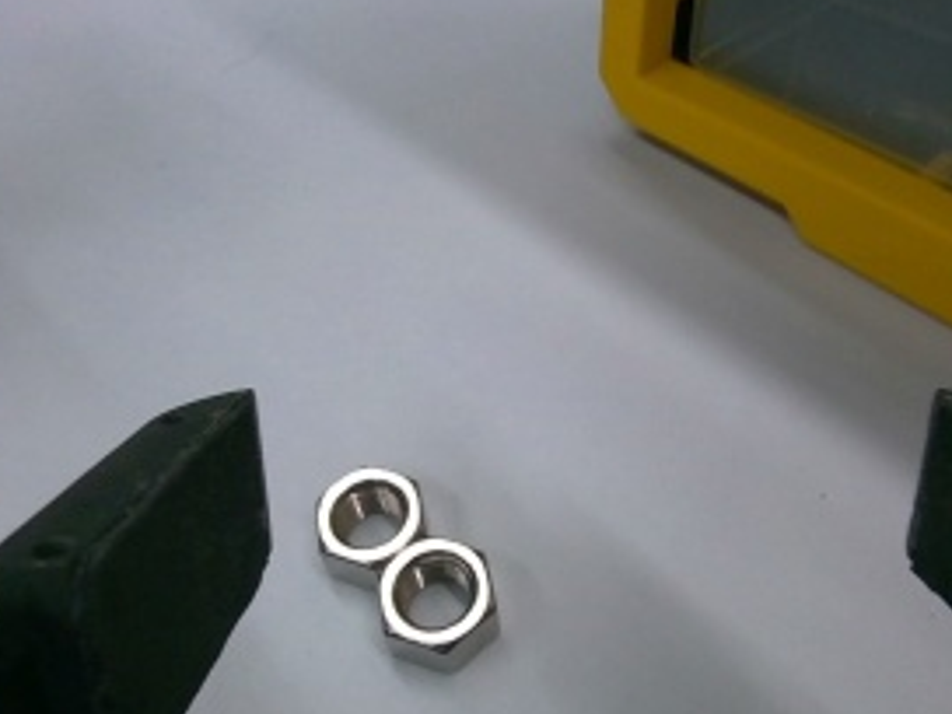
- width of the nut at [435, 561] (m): 0.020
